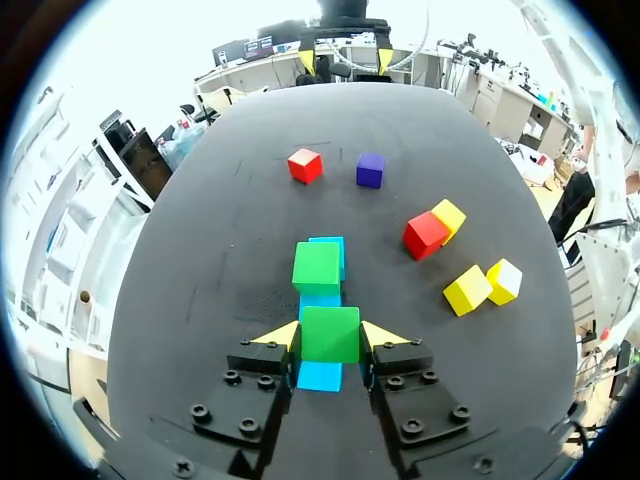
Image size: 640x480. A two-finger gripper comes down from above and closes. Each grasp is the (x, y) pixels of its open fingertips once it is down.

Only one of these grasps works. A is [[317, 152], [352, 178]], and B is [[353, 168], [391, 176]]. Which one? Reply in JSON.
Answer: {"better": "B", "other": "finger_hits_object"}

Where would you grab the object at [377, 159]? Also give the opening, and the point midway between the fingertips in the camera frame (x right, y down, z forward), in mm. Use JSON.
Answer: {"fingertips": [[350, 172], [390, 179]], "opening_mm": 51, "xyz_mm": [51, -86, 250]}

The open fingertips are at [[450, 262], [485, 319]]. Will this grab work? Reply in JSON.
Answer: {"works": true}

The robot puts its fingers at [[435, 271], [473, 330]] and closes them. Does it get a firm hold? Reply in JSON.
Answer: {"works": true}

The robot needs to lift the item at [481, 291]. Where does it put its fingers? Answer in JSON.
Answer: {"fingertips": [[452, 274], [475, 312]]}

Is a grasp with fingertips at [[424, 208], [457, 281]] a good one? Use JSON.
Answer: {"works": false, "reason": "blocked"}

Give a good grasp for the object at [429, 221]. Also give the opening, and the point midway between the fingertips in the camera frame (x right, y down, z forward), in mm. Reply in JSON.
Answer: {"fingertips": [[398, 246], [463, 225]], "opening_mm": 87, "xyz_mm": [109, -10, 200]}

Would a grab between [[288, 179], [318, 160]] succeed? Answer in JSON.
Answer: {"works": true}

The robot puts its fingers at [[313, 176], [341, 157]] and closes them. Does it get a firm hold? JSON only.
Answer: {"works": false, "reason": "finger_hits_object"}

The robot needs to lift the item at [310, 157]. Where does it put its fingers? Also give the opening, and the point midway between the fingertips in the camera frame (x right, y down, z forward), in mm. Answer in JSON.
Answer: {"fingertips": [[278, 179], [333, 162]], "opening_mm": 77, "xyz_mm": [-31, -98, 265]}

